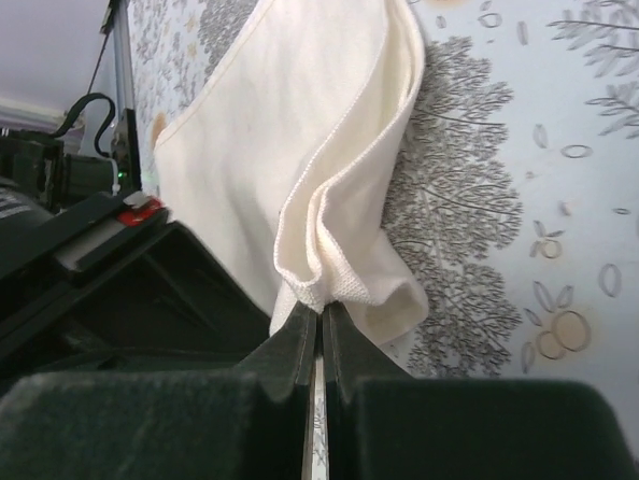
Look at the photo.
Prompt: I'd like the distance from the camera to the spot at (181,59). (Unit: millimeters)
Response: It's about 387 millimeters away.

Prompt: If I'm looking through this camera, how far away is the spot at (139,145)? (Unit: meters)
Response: It's about 0.469 meters away.

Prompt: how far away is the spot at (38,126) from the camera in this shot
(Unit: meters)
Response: 0.711 meters, roughly.

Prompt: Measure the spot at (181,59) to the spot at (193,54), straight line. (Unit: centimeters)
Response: Close to 2.7 centimeters.

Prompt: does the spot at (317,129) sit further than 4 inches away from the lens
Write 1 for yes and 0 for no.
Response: 1

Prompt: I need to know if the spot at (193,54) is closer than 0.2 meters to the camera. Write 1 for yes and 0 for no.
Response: 0

